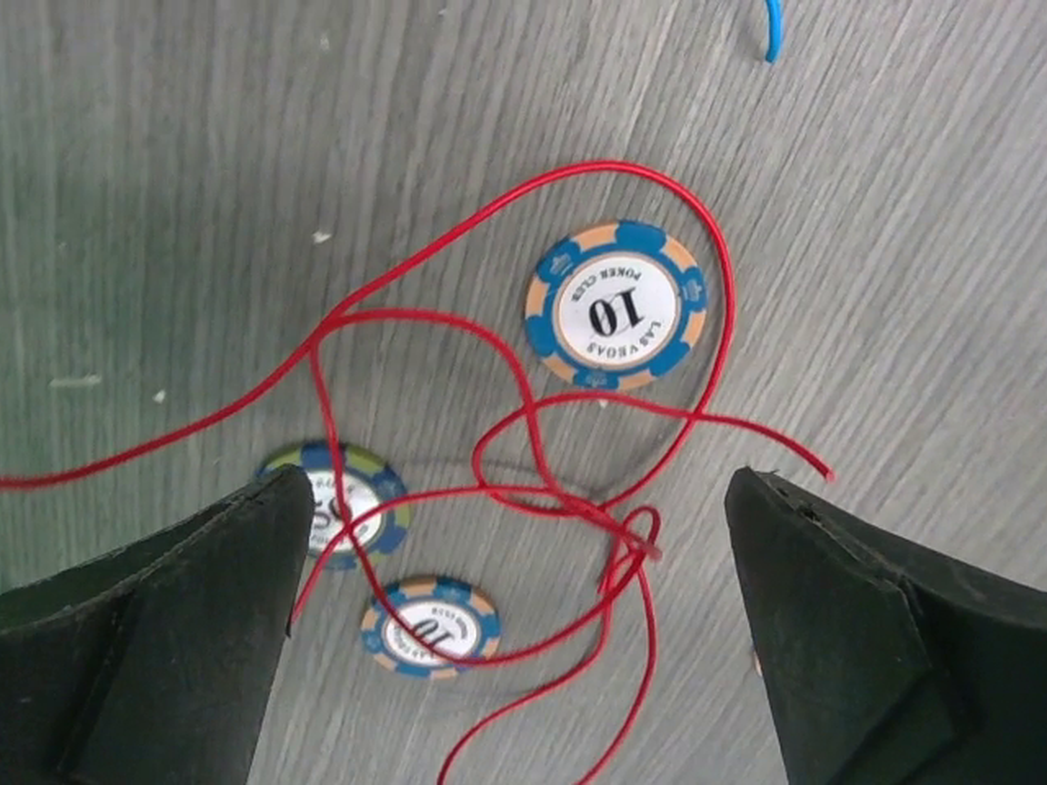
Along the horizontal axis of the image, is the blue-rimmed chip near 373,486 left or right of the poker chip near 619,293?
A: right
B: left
B

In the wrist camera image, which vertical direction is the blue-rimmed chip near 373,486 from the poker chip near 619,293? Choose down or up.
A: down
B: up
A

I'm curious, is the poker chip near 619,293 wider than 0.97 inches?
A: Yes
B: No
A

